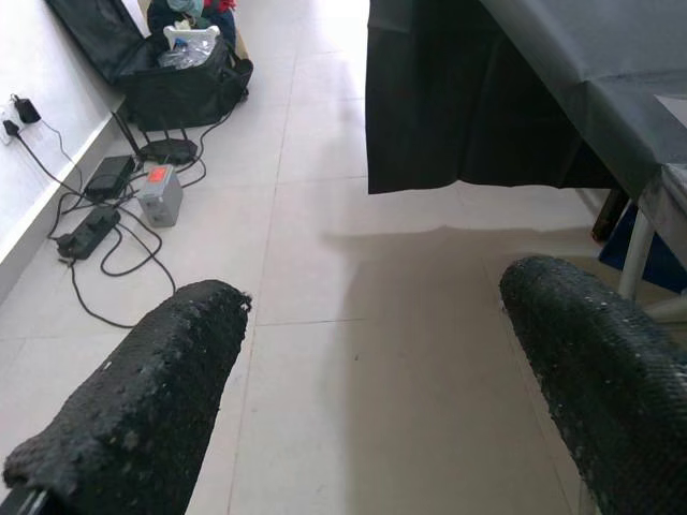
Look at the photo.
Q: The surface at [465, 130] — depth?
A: About 0.867 m
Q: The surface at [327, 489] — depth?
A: About 0.772 m
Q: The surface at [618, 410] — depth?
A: About 0.066 m
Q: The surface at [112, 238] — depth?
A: About 1.268 m
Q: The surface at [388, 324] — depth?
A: About 0.984 m
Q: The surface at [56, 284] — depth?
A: About 1.157 m
